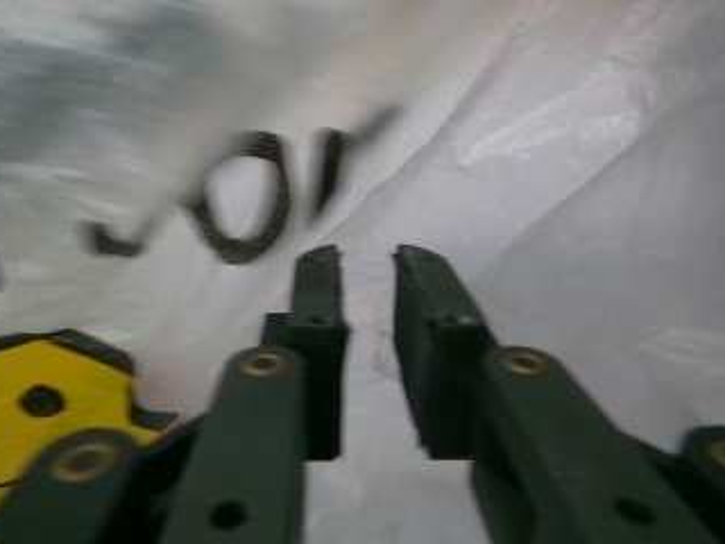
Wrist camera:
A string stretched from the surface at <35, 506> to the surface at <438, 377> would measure 5.5 cm.
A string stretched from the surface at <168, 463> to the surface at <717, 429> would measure 7.0 cm.
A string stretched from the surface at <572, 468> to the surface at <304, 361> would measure 4.1 cm.
